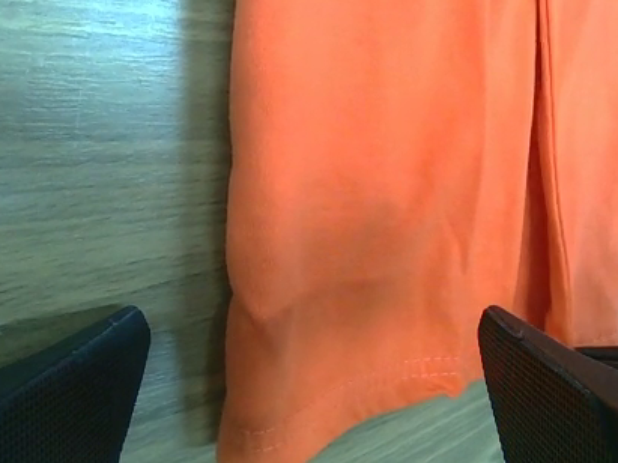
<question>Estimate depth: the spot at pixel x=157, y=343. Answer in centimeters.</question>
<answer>15.8 centimeters</answer>
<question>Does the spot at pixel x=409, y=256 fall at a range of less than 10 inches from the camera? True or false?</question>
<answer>true</answer>
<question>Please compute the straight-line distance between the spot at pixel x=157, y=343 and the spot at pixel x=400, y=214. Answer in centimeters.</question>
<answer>8.5 centimeters</answer>
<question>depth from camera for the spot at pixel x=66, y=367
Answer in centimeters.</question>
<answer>10.9 centimeters</answer>
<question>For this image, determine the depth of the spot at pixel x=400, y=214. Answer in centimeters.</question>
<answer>19.0 centimeters</answer>
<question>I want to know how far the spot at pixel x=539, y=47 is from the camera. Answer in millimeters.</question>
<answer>232 millimeters</answer>
